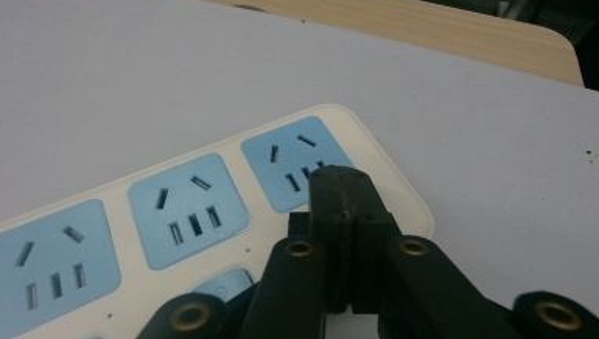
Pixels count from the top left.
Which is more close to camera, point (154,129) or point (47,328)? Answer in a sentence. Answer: Of the two, point (154,129) and point (47,328), the one nearest the camera is point (47,328).
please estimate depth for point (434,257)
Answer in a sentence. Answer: As far as I can tell, point (434,257) is 6.7 cm from the camera.
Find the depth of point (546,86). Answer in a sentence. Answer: From the viewpoint of this photo, point (546,86) is 19.6 cm away.
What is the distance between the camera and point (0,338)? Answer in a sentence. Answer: Measured from the camera, point (0,338) is 9.1 cm away.
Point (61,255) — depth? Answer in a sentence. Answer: In camera coordinates, point (61,255) has a depth of 10.3 cm.
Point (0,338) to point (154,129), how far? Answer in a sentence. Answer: Going straight from point (0,338) to point (154,129) covers 10.4 cm.
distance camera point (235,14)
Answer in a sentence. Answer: As far as I can tell, point (235,14) is 22.9 cm from the camera.
